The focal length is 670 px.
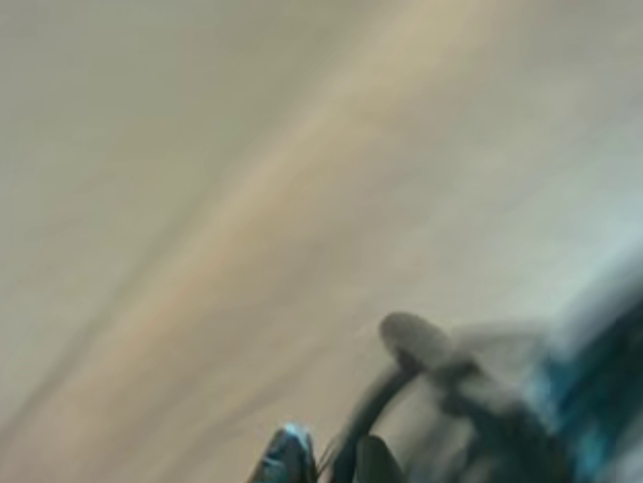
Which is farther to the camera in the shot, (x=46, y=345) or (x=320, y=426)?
(x=46, y=345)

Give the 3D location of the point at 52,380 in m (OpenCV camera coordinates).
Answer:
(-0.236, 0.122, 0.600)

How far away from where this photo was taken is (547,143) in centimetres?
32.2

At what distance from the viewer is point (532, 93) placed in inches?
13.10

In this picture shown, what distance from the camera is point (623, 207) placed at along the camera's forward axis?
291mm

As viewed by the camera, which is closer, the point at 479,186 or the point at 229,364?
the point at 479,186

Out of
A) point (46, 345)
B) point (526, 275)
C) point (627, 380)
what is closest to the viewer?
point (627, 380)

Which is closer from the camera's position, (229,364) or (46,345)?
(229,364)

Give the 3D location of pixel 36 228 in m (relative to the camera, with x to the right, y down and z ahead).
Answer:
(-0.201, -0.010, 0.479)

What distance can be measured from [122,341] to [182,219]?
0.11m

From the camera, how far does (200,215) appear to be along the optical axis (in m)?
0.50

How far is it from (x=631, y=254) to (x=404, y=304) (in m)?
0.12

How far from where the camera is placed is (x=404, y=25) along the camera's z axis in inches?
15.75

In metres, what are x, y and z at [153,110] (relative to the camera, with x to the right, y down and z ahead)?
(-0.111, -0.087, 0.444)

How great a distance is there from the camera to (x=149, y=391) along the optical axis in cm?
50.0

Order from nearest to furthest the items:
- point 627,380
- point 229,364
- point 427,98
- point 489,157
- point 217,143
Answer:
point 627,380
point 489,157
point 427,98
point 229,364
point 217,143

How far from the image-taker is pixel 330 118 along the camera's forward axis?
16.83 inches

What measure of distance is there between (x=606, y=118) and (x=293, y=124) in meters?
0.21

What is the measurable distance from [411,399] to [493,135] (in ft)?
0.47

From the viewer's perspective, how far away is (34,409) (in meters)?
0.61

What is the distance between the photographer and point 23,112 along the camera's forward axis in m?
0.41

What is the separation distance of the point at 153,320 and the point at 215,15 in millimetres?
233

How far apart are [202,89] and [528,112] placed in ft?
0.72
